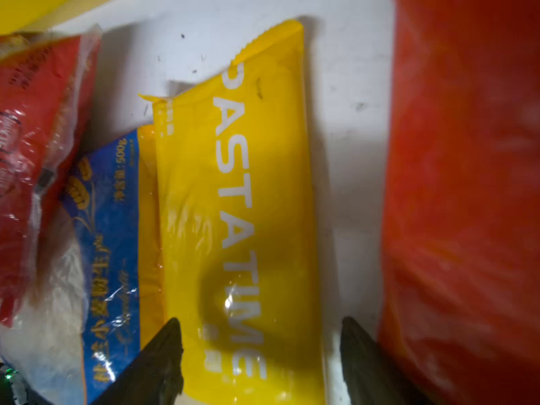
Hey, is the red spaghetti pack at (17, 97) within 0.085m of your fingertips right now? No
